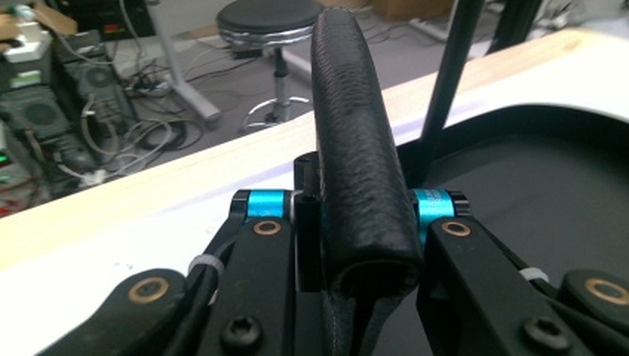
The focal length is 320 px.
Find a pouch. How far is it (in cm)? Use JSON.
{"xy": [359, 149], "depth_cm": 8.4}
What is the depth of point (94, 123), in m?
1.193
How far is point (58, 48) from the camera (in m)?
1.191
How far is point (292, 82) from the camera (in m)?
1.632
